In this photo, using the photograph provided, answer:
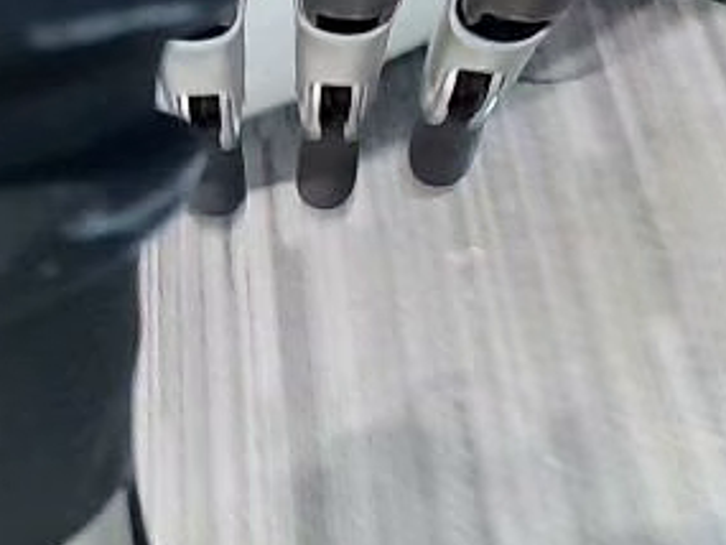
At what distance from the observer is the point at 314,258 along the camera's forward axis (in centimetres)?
70.9

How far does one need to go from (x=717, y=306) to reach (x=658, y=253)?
5.6 cm

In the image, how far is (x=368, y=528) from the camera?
59.8 centimetres

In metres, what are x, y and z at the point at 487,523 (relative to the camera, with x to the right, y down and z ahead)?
(0.087, 0.179, 0.567)

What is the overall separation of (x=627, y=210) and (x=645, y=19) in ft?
0.602

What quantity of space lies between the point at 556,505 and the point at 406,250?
0.238m

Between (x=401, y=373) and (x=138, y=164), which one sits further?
(x=401, y=373)

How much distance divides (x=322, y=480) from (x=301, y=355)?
110 mm

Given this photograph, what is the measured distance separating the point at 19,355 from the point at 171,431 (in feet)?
2.228

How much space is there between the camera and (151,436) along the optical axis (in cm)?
70.7

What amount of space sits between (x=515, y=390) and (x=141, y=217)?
561 mm

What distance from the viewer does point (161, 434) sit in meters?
0.705

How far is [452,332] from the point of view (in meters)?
0.632

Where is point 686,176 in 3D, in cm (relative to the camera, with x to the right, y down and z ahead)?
(24.7, -7.5, 61.5)

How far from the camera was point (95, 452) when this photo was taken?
6.2cm

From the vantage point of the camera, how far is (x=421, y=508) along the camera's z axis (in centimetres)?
58.8

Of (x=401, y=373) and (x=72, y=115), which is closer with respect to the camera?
(x=72, y=115)

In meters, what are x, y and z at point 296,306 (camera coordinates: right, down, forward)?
(-0.062, 0.031, 0.697)

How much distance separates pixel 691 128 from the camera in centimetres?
62.9

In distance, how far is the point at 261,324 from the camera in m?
0.705
